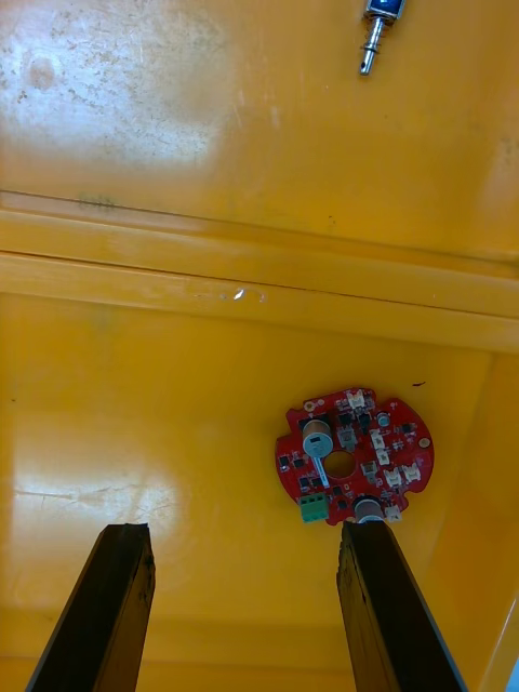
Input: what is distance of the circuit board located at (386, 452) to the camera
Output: about 23.9 cm
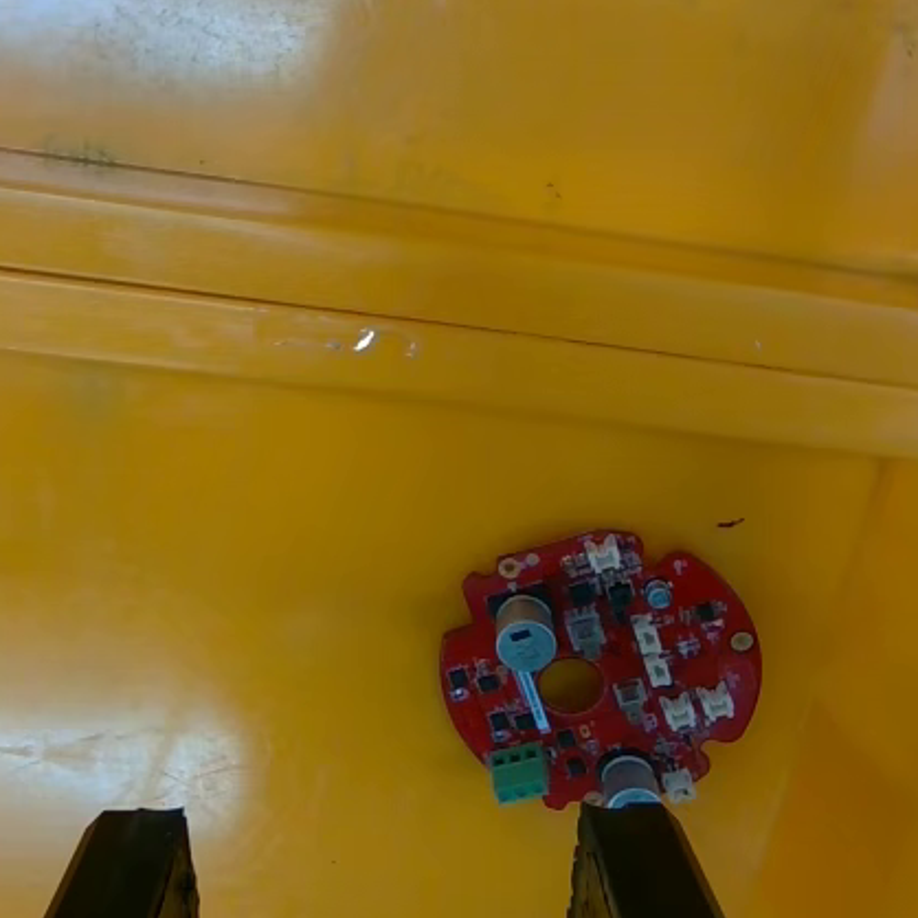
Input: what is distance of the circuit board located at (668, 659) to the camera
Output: about 24.4 cm
